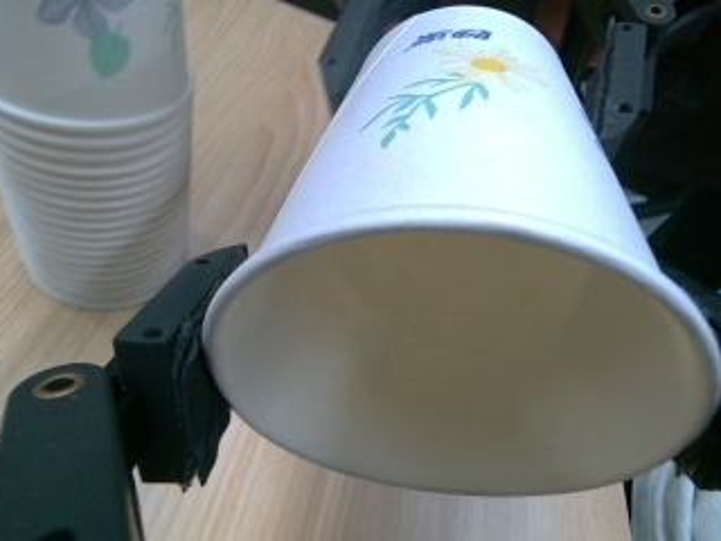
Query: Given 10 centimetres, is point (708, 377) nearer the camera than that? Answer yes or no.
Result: Yes
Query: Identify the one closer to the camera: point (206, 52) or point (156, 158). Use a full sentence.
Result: In the depth comparison of point (206, 52) and point (156, 158), the closer one is point (156, 158).
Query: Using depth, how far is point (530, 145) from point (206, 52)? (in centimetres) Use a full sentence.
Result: Taking depth into account, point (530, 145) and point (206, 52) are 38.5 centimetres apart.
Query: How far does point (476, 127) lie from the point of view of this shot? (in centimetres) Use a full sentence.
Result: Seen from the camera, point (476, 127) lies at a depth of 6.3 centimetres.
